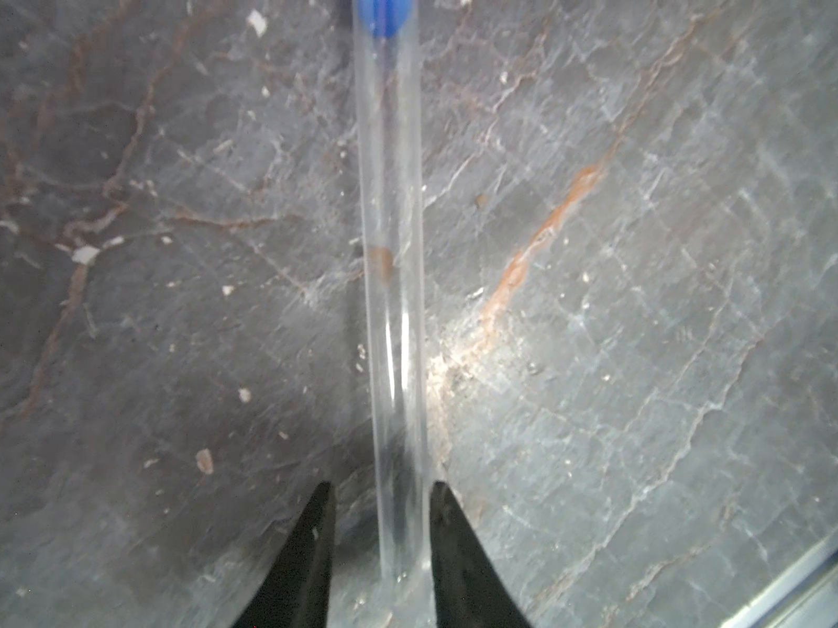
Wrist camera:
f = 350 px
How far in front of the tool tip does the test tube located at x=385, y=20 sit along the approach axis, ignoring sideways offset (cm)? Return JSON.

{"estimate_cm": 4.5}

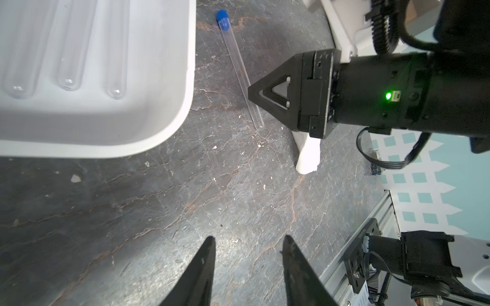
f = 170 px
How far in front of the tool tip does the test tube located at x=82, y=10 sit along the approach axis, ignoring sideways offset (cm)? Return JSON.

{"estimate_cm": 11.2}

